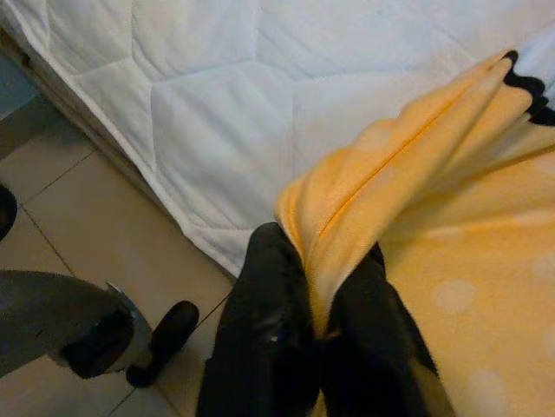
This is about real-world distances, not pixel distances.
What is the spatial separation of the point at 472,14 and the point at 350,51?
0.070 meters

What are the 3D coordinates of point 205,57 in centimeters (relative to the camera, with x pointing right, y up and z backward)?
(-4.5, 9.5, -23.1)

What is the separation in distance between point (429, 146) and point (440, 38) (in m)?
0.147

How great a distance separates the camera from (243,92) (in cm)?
21.9

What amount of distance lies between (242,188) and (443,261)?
0.488 feet

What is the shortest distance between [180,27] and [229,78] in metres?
0.056

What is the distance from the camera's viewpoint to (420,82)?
19.1 centimetres

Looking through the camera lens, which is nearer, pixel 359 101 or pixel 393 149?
pixel 393 149

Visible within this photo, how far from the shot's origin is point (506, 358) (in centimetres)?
8.9

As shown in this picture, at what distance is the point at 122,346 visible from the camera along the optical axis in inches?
19.12

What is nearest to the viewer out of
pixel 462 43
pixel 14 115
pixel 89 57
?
pixel 462 43

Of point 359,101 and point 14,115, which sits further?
point 14,115

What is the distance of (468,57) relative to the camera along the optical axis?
19.0 cm

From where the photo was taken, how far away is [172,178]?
261 millimetres

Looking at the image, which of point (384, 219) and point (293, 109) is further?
point (293, 109)

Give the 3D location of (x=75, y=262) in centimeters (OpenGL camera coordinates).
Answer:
(-47.6, -14.6, -83.8)

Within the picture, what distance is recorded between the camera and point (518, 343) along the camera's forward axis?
9.0 centimetres

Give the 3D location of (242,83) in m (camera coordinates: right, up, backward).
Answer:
(-0.020, 0.074, -0.220)

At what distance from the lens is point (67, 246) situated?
850 mm

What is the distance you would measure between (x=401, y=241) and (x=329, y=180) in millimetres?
47

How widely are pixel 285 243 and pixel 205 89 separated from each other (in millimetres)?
189

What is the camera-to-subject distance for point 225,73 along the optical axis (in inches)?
8.84

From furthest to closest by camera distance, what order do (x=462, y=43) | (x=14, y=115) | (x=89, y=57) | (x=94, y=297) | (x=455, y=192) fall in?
(x=14, y=115) > (x=94, y=297) > (x=89, y=57) > (x=462, y=43) > (x=455, y=192)
